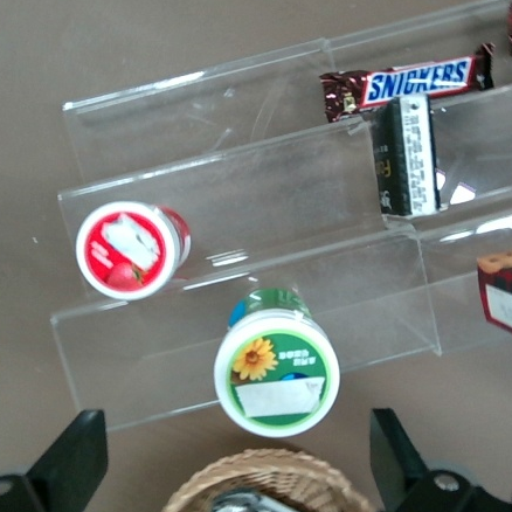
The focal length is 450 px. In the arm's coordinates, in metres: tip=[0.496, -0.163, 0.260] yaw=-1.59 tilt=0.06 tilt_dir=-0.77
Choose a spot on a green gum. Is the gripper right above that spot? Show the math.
Green gum: at (281, 375)
Going straight down, the gripper lands at: (242, 376)
Error right in the image ≈ 0.016 m
Error up in the image ≈ -0.001 m
Image right, in the arm's axes = (cos(yaw), sin(yaw)) = (cos(-1.59), sin(-1.59)) = (-0.019, -1.000)
Image up, in the arm's axes = (-sin(yaw), cos(yaw)) = (1.000, -0.019)
Move = error right · image right + error up · image up = 0.016 · (-0.019, -1.000) + (-0.001) · (1.000, -0.019) = (-0.001, -0.016) m
Target = tip + move = (0.496, -0.163) + (-0.001, -0.016) = (0.495, -0.179) m
Distance to move = √((-0.001)² + (-0.016)²) = 0.016 m
Lined up (within 0.02 m)? 0.016 < 0.02, so yes
